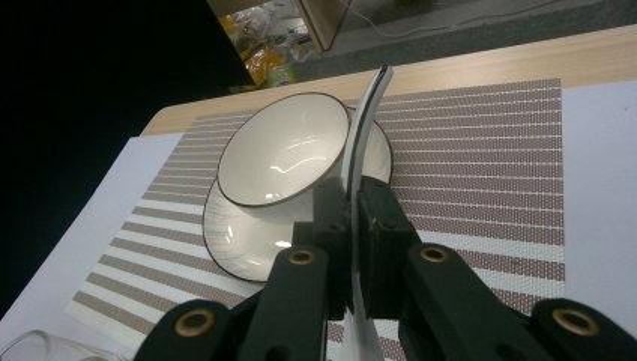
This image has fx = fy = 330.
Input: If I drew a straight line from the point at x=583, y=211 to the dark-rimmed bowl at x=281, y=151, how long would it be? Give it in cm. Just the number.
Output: 22.6
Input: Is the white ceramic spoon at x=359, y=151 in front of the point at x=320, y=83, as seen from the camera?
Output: Yes
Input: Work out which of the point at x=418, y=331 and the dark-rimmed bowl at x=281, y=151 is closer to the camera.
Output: point at x=418, y=331
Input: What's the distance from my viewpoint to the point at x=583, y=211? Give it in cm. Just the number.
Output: 20.5
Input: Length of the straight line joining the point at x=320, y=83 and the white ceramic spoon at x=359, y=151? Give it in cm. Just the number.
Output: 36.6
